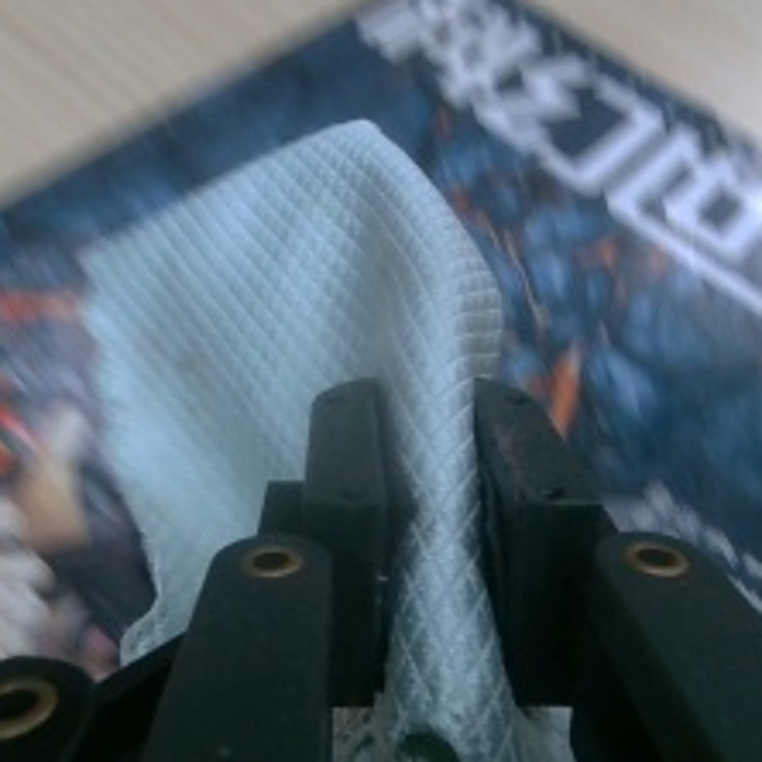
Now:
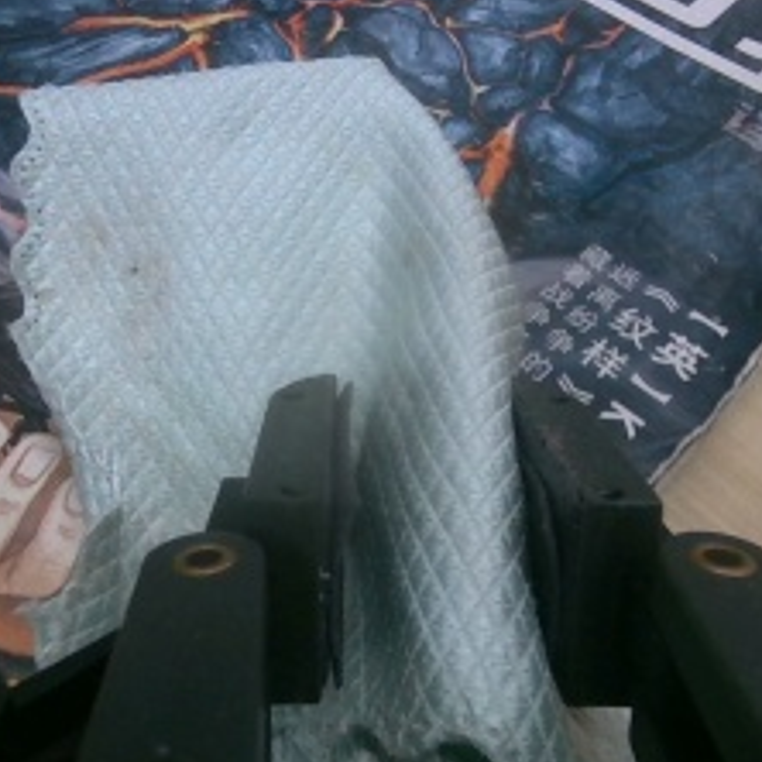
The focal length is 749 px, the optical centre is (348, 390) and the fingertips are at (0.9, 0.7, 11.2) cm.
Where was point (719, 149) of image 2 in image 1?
[759, 394]
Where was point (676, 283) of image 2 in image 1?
[732, 529]
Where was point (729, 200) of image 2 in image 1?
out of view
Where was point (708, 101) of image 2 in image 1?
[746, 339]
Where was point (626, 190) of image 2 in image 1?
[683, 433]
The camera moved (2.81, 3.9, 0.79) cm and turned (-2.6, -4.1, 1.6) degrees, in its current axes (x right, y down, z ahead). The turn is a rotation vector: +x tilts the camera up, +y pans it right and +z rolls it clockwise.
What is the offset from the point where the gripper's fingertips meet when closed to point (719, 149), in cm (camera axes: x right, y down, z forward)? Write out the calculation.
Same point in image 1: (759, 394)
Lens distortion: small
With the camera's turn undone = (759, 394) rotated by (2.6, 4.1, -1.6) degrees = (832, 347)
Disparity in y = 347 - 149 = 198 px
Pixels from centre = 347 - 390 = -43 px
Depth = (focal length * move down - pixels from centre * move ahead) / disparity = (749 * 3.9 - (-43) * 0.79) / 198 = (2921.1 - (-33.97)) / 198 = 2955.07 / 198 = 14.9 cm
Right of the camera = (x - centre x) * depth / focal length = (719 - 348) * 14.9 / 749 = 7.4 cm
Down from the camera = (y - centre y) * depth / focal length = (149 - 390) * 14.9 / 749 = -4.8 cm
From the fingertips = (right, down, depth) - fingertips = (7.4, -4.8, 14.9) - (0.9, 0.7, 11.2) = (6.5, -5.5, 3.7) cm
Is that point where the fingertips would close? no
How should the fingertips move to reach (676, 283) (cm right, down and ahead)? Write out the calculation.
Same point in image 1: (732, 529)
Lens distortion: small
With the camera's turn undone = (732, 529) rotated by (2.6, 4.1, -1.6) degrees = (803, 487)
Disparity in y = 487 - 283 = 204 px
Pixels from centre = 487 - 390 = 97 px
Depth = (focal length * move down - pixels from centre * move ahead) / disparity = (749 * 3.9 - 97 * 0.79) / 204 = (2921.1 - 76.63) / 204 = 2844.47 / 204 = 13.9 cm
Right of the camera = (x - centre x) * depth / focal length = (676 - 348) * 13.9 / 749 = 6.1 cm
Down from the camera = (y - centre y) * depth / focal length = (283 - 390) * 13.9 / 749 = -2.0 cm
From the fingertips = (right, down, depth) - fingertips = (6.1, -2.0, 13.9) - (0.9, 0.7, 11.2) = (5.2, -2.7, 2.7) cm
Is that point where the fingertips would close? no
